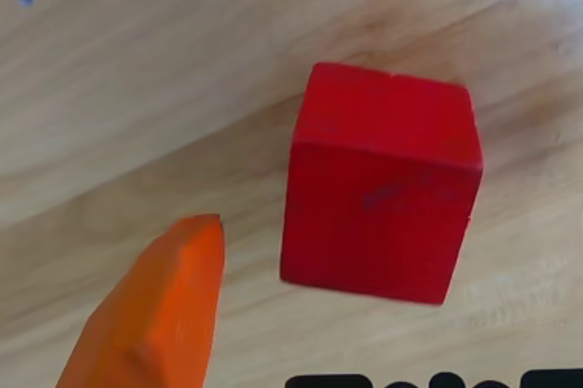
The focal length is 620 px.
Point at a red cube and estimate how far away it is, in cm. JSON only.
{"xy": [381, 181], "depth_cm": 12.7}
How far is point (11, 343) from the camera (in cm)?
22.2
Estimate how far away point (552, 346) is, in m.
0.210
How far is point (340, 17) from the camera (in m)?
0.149
